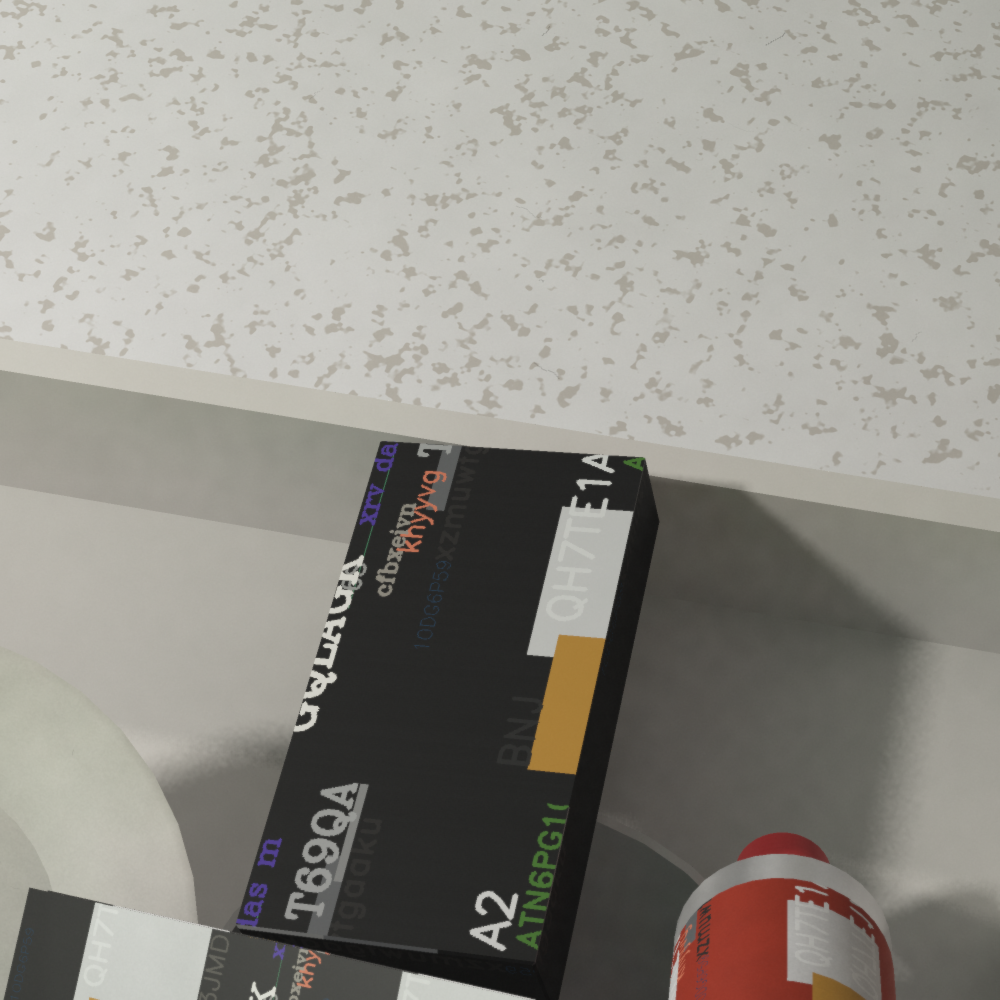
nearer to lens (the point at column 629, row 270 / the box at column 460, row 716)	The box at column 460, row 716.
which nearer the point at column 24, row 326 or the point at column 306, row 988	The point at column 306, row 988.
the point at column 129, row 569 depth from viewpoint	84.3 cm.
the point at column 537, row 579 camera range	72.1 cm.
the point at column 441, row 664 range from camera	70.9 cm.
distance the box at column 460, row 716 to the point at column 629, row 270	29.2 cm.
range to the point at column 862, row 42	101.1 cm.
range the point at column 129, row 569 to the point at column 441, row 664	18.1 cm.
